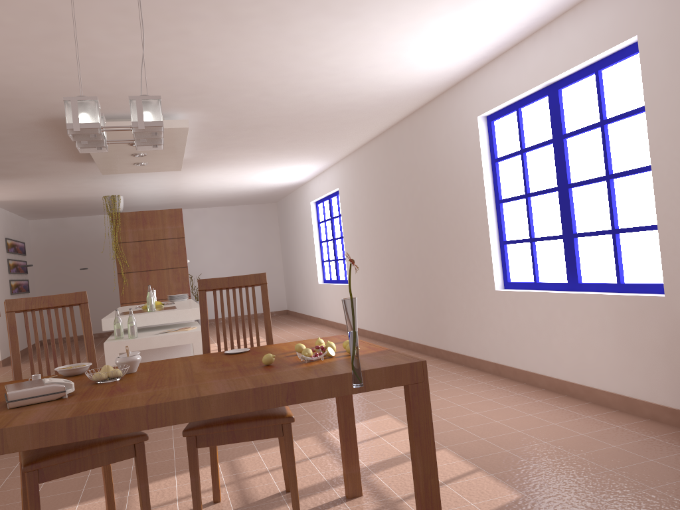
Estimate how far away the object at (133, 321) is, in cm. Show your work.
Opposite edges: (131, 308), (132, 338)
Physical size ≈ 23.5 cm
Size in pixels = sqrt((132 - 131)^2 + (338 - 308)^2) = 30 px
Focal length ≈ 590 px
Depth = focal length * physical size / size in pixels = 590 * 23.5 / 30 = 462.2 cm
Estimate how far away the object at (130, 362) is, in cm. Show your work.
Opposite edges: (115, 361), (141, 361)
Physical size ≈ 10.0 cm
Size in pixels = 141 - 115 = 26 px
Depth = focal length * physical size / size in pixels = 590 * 10.0 / 26 = 226.9 cm
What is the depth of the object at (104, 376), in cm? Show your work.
Opposite edges: (84, 373), (129, 368)
Physical size ≈ 16.2 cm
Size in pixels = sqrt((129 - 84)^2 + (373 - 368)^2) = 45 px
Depth = focal length * physical size / size in pixels = 590 * 16.2 / 45 = 212.4 cm
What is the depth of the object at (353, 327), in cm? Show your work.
Opposite edges: (349, 254), (354, 387)
Physical size ≈ 35.7 cm
Size in pixels = sqrt((354 - 349)^2 + (387 - 254)^2) = 133 px
Depth = focal length * physical size / size in pixels = 590 * 35.7 / 133 = 158.4 cm
